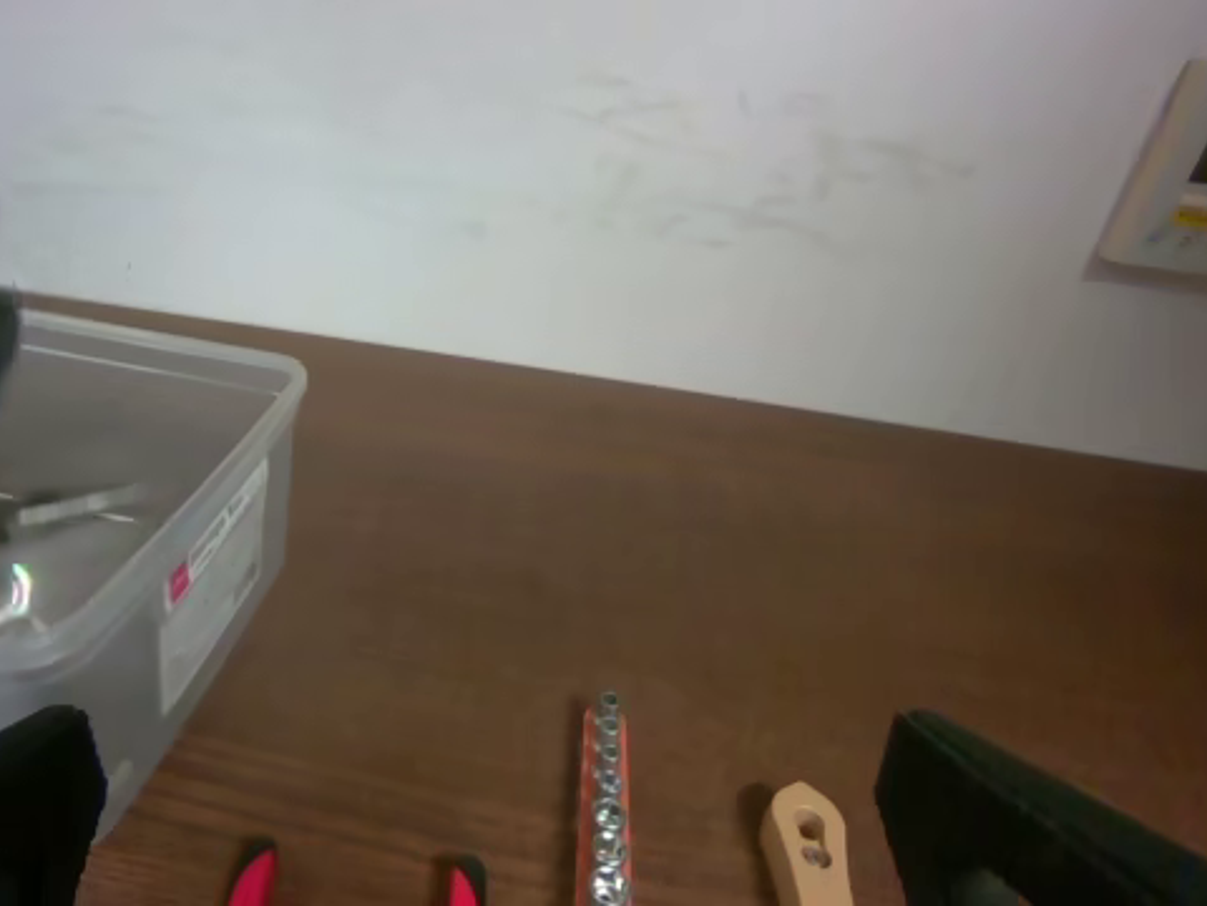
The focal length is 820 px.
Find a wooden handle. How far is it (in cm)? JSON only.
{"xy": [805, 831], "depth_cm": 28.1}
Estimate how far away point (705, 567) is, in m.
0.43
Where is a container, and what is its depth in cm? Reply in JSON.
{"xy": [89, 617], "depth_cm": 20.7}
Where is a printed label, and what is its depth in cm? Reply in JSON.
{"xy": [212, 577], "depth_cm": 27.9}
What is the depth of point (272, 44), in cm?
54.5
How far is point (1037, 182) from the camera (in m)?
0.53
